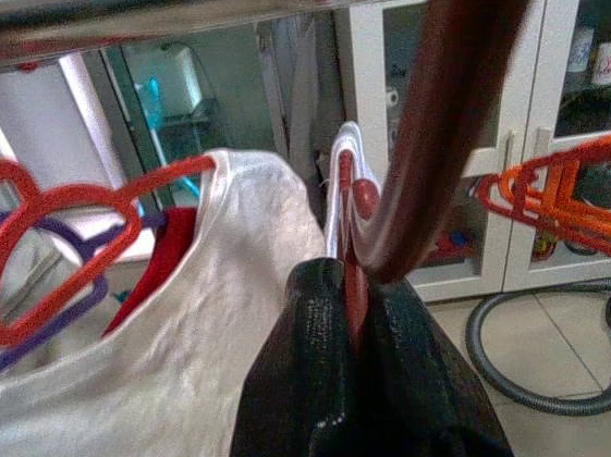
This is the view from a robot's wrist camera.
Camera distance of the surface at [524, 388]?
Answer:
It's roughly 91.0 centimeters from the lens.
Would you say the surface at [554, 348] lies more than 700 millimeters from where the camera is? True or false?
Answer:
True.
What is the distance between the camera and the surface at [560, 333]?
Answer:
It's about 101.7 centimeters away.
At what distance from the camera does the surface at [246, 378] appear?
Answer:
It's about 6.7 centimeters away.
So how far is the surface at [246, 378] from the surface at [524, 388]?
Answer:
Somewhere around 101.4 centimeters.
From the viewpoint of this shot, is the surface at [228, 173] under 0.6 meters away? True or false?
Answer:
True.
